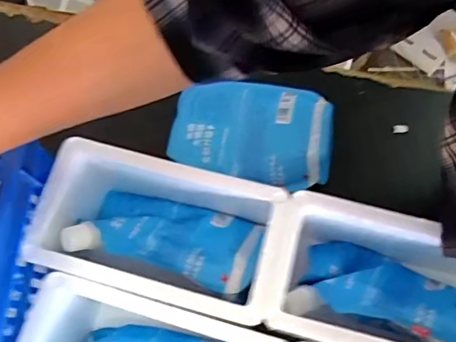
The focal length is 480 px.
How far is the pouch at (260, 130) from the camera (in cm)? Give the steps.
Opposite edges: (176, 110), (332, 149)
Real size ≈ 19.2 cm
Size in pixels = √((332 - 176)² + (149 - 110)²) = 161 px
Distance from the camera = focal length · real size / size in pixels = 480 · 19.2 / 161 = 57.2 cm
